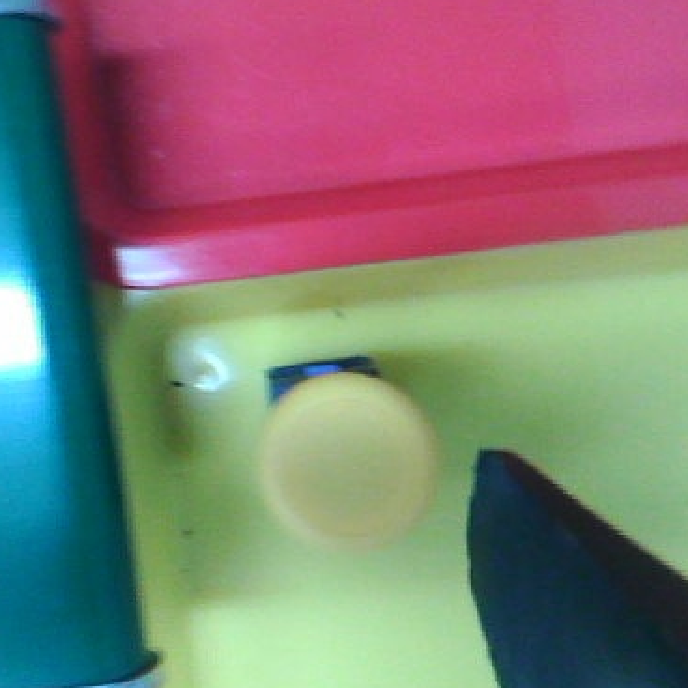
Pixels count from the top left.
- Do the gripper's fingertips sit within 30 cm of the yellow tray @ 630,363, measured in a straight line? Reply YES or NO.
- YES
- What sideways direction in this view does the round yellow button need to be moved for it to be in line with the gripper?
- left
